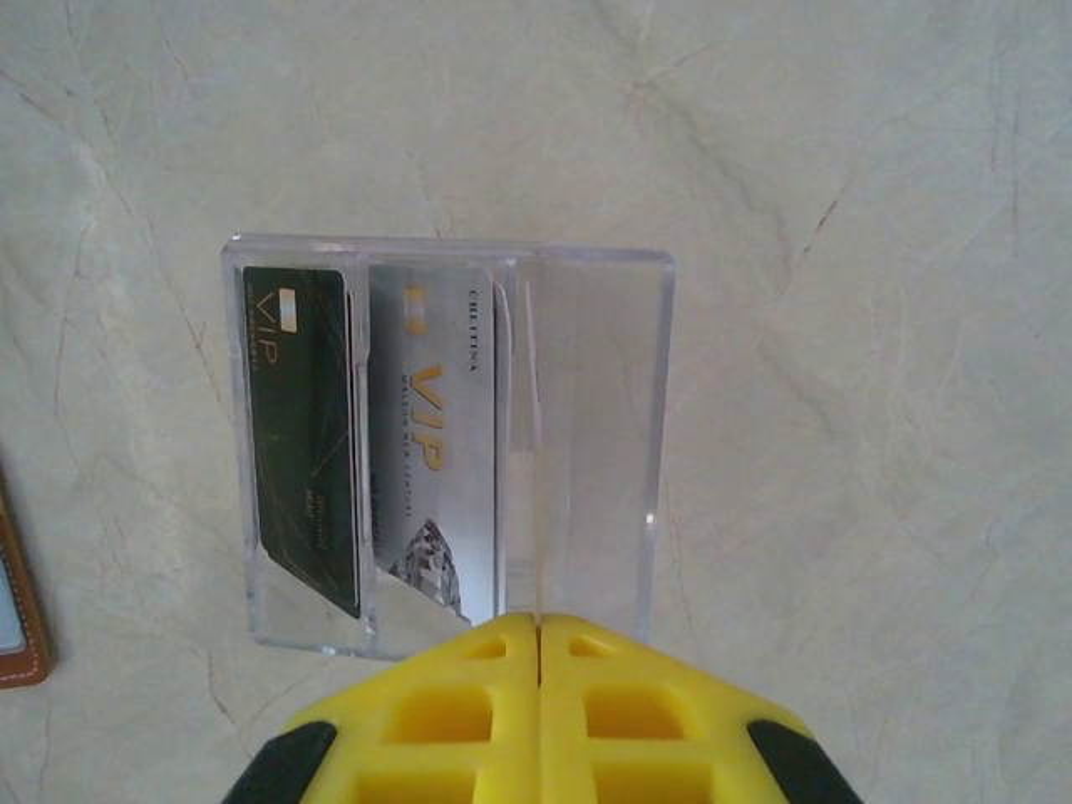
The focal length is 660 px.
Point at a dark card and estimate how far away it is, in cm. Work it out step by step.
Location: (295, 317)
Edges: (294, 270), (306, 581)
Apparent size = √((306 - 294)² + (581 - 270)²) = 311 px
Real size ≈ 8.6 cm
Distance from the camera = focal length · real size / apparent size = 660 · 8.6 / 311 = 18.3 cm
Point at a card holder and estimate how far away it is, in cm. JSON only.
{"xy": [27, 640], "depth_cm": 21.2}
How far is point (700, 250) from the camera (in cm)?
19.7
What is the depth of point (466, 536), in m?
0.159
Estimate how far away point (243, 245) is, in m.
0.191
